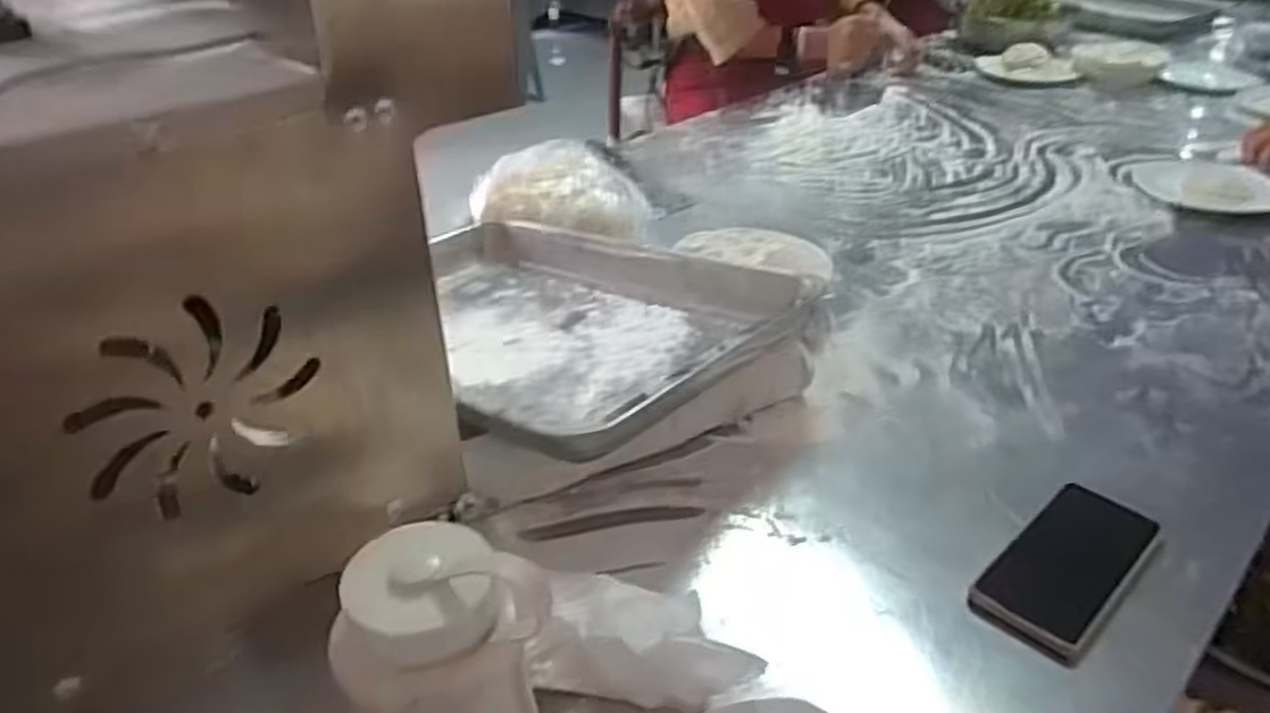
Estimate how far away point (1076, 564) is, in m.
0.611
